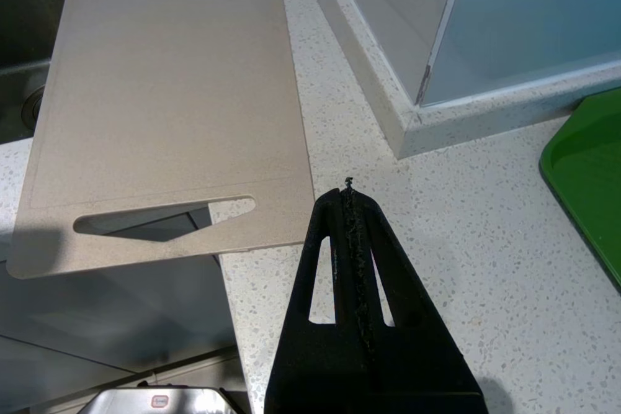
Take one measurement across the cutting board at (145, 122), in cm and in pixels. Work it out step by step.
Physical span ≈ 25.6 cm
Edges: (33, 137), (299, 103)
Span in pixels = √((299 − 33)² + (137 − 103)²) = 268 px
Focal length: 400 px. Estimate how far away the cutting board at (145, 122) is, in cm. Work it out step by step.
Distance = focal length × physical span ÷ span in pixels = 400 × 25.6 ÷ 268 = 38.2 cm
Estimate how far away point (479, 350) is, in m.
0.284
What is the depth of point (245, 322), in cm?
29.9
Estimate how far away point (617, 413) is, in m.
0.265
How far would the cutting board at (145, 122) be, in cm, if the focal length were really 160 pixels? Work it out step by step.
Distance = focal length × physical span ÷ span in pixels = 160 × 25.6 ÷ 268 = 15.3 cm
